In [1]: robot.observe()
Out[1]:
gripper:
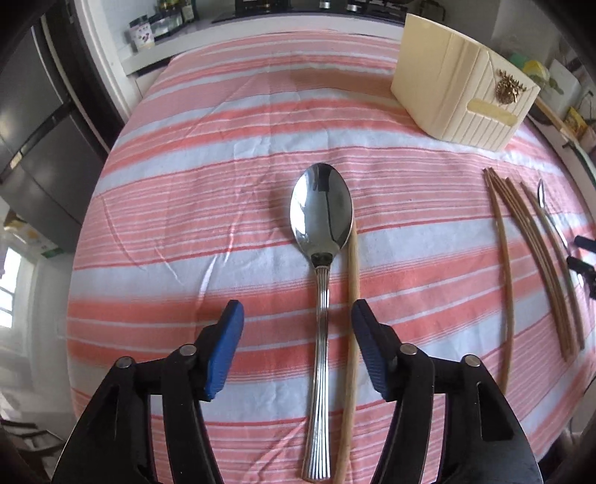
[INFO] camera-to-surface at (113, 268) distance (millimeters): 136
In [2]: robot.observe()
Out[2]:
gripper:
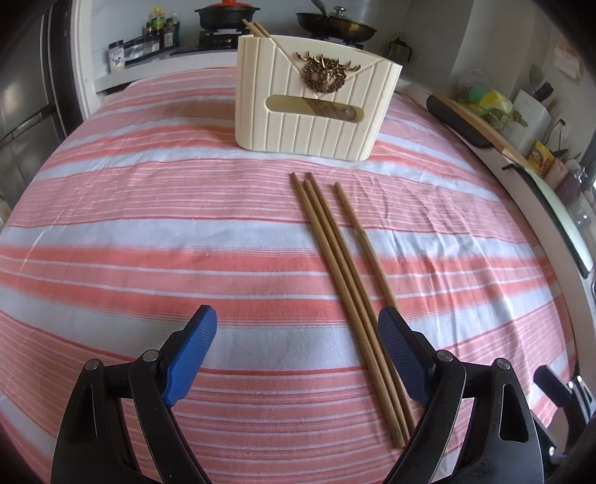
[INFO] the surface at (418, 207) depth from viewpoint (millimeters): 215
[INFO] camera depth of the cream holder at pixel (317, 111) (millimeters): 191
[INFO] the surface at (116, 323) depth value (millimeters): 106
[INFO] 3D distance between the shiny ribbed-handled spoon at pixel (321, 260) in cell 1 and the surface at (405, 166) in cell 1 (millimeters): 116
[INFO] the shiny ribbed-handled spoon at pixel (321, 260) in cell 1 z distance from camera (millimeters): 134
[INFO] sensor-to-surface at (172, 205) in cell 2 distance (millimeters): 166
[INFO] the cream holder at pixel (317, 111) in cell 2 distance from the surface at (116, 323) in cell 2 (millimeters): 237
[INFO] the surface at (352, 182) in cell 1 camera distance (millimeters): 163
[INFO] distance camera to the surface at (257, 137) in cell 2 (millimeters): 212
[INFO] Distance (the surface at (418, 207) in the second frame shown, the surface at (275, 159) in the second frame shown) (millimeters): 156
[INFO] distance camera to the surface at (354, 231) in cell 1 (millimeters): 145
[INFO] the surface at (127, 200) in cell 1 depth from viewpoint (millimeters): 162
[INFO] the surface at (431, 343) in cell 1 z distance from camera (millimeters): 113
